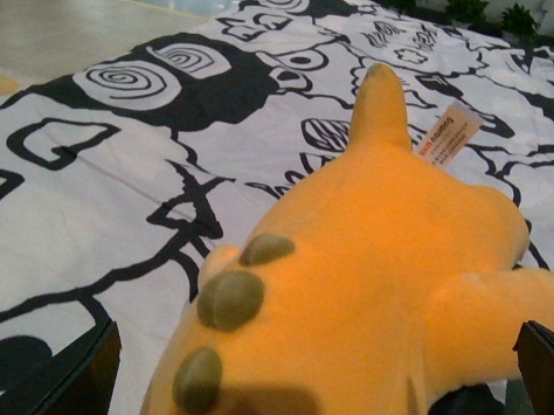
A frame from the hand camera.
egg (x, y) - Not found.
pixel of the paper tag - (450,132)
